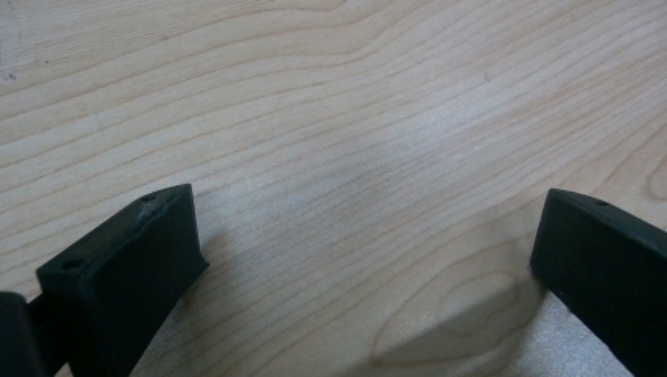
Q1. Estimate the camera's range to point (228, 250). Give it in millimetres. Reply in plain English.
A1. Point (228, 250) is at a depth of 96 millimetres.

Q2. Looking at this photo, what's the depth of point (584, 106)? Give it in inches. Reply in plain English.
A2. Seen from the camera, point (584, 106) lies at a depth of 4.6 inches.

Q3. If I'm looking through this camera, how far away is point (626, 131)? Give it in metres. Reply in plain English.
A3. The distance between the lens and point (626, 131) is 0.114 metres.

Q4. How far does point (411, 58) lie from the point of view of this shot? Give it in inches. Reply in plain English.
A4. Measured from the camera, point (411, 58) is 5.0 inches away.

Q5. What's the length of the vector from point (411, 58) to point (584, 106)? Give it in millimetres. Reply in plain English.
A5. Between point (411, 58) and point (584, 106), the distance is 62 millimetres.

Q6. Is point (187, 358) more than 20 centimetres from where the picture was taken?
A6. No

